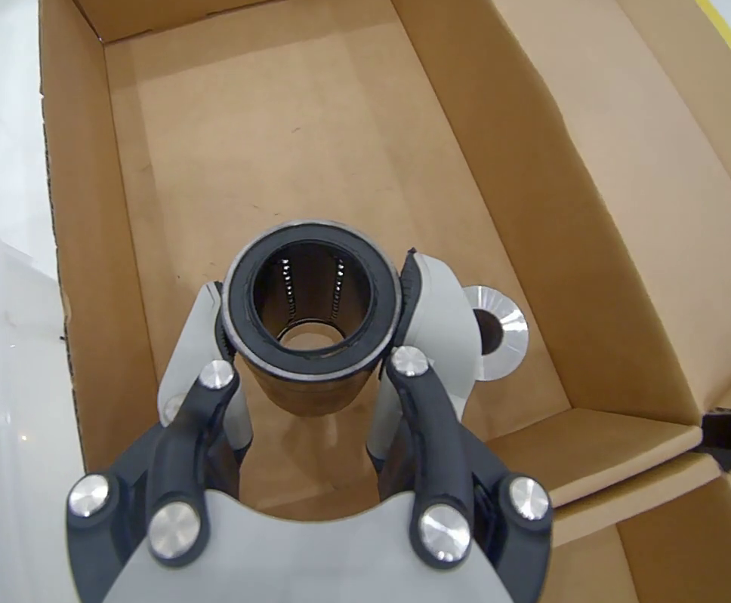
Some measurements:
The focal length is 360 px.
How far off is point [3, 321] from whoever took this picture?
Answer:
92 millimetres.
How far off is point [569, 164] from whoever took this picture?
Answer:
154 millimetres.
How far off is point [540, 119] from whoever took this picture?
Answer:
160 millimetres.
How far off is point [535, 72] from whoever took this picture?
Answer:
158 millimetres.
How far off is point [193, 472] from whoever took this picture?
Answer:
65 millimetres.
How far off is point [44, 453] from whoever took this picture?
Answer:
167 millimetres.
